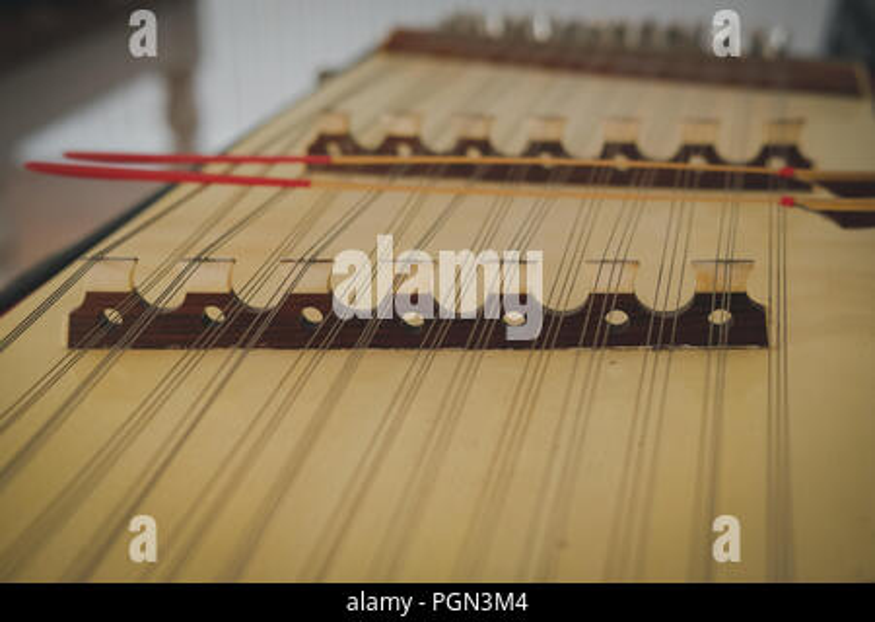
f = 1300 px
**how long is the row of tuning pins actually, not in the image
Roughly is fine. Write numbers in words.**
twenty-one centimetres

